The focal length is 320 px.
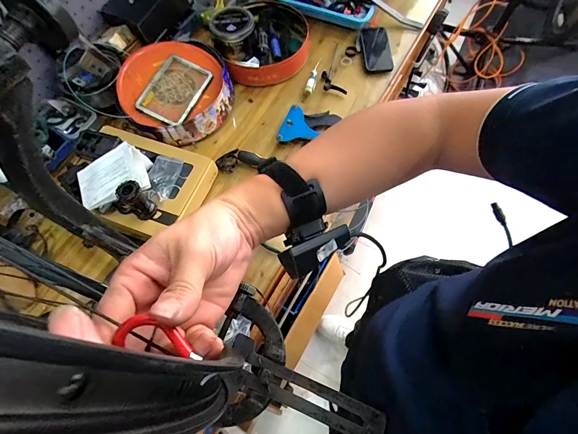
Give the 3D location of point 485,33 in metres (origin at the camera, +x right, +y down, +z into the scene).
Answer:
(1.200, -1.121, 1.932)

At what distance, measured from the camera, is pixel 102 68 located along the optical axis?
815 mm

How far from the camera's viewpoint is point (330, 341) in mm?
1360

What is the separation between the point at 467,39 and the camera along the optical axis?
1.949 m

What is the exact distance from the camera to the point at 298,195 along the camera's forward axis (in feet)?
0.897

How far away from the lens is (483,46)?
201.3 cm

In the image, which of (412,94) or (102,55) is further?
(412,94)

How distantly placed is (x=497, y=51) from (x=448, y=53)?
0.432 meters

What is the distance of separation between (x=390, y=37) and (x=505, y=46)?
1.647 metres

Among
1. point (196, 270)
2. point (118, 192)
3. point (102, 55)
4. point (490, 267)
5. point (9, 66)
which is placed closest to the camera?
point (196, 270)

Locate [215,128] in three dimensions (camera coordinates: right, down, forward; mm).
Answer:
(-195, -236, 840)

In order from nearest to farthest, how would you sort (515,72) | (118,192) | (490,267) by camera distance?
(490,267) < (118,192) < (515,72)

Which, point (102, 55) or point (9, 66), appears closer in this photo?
point (9, 66)

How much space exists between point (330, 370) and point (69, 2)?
4.827 ft

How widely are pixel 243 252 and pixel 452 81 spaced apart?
2.255m

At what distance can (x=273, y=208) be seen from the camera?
10.55 inches

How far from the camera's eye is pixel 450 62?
200.7 cm

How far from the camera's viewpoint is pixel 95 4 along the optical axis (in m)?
0.835

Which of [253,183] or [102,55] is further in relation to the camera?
[102,55]

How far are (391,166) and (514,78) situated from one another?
2626mm

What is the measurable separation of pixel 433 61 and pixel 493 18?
484mm

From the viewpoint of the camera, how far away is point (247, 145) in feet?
2.792

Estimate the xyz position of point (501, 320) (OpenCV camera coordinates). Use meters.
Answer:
(0.144, 0.070, 0.214)
